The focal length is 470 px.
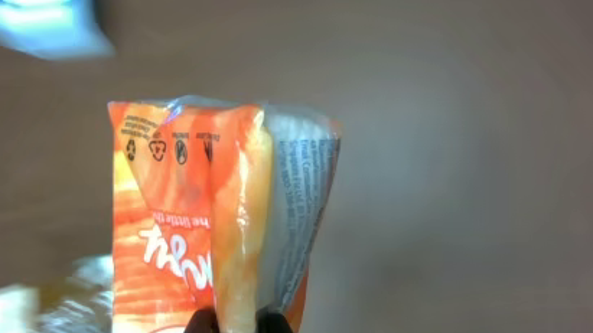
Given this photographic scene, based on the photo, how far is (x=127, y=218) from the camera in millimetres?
125

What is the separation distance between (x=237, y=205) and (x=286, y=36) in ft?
1.17

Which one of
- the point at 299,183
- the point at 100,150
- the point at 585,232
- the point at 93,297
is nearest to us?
the point at 299,183

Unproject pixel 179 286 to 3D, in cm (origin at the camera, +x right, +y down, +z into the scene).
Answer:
(-2.9, 3.0, 11.5)

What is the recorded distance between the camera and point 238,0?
1.419 ft

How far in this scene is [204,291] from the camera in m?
0.11

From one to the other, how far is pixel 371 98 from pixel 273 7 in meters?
0.12

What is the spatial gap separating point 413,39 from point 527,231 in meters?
0.18

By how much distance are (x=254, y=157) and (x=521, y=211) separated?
34.3 cm

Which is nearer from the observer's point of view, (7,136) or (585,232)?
(585,232)

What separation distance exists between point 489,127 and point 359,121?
0.10m

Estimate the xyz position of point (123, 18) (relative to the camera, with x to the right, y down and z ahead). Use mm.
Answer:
(-171, -147, 447)

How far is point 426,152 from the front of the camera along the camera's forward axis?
1.284 ft

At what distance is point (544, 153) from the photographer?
38.0cm

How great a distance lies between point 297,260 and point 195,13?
1.286 ft

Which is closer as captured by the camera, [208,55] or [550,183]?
[550,183]

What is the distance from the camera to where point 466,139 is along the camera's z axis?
0.39 metres

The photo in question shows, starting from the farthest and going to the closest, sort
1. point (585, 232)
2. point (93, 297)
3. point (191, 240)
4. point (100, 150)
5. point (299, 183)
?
point (100, 150), point (93, 297), point (585, 232), point (191, 240), point (299, 183)

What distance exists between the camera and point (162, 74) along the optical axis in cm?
43.3

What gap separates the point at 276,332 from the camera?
0.268 ft

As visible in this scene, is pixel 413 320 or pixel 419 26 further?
pixel 419 26

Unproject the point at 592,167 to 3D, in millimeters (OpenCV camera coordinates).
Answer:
(222, 1, 374)

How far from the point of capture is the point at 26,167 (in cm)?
44.0
